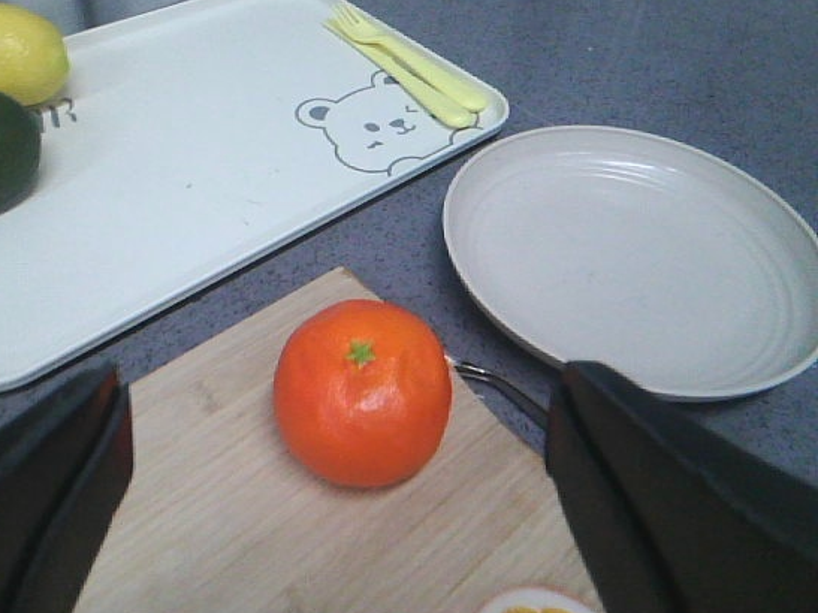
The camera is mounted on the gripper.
Query: Can you estimate how wide the orange actually is in meters? A rough figure will do.
Result: The width of the orange is 0.07 meters.
Query: Which is further off, the orange or the bear drawing?
Result: Between the orange and the bear drawing, the greater distance from the camera belongs to the bear drawing.
